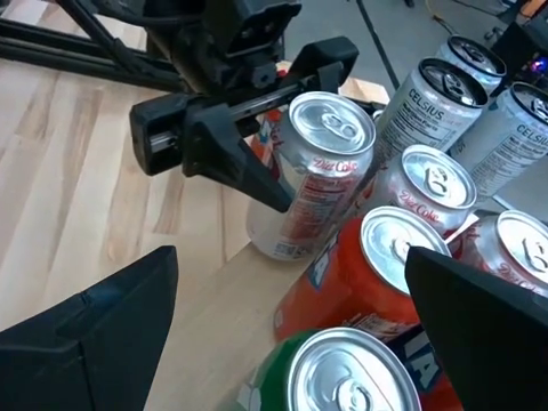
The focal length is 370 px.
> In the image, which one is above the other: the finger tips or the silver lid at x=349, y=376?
The finger tips
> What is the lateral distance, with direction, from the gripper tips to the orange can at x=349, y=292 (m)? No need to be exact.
Right by 0.03 m
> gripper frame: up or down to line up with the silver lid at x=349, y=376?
Down
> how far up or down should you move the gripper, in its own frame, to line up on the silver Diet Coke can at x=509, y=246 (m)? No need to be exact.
Down by 0.04 m
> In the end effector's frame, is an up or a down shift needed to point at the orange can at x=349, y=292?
Down
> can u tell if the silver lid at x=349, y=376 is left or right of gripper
Right
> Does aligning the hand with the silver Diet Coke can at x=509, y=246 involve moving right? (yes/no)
Yes
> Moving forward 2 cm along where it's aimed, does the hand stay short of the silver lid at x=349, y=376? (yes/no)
No
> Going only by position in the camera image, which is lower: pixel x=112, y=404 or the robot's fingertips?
Pixel x=112, y=404
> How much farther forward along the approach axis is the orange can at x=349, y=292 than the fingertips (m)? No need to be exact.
Approximately 0.06 m
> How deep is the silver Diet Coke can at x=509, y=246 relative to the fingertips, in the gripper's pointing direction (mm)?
Approximately 98 mm
